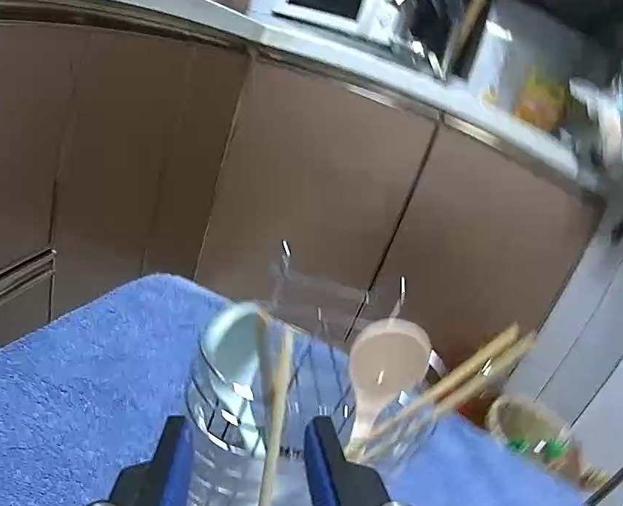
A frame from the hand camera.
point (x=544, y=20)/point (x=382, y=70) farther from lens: point (x=544, y=20)
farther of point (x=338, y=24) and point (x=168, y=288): point (x=338, y=24)
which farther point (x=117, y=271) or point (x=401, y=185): point (x=401, y=185)
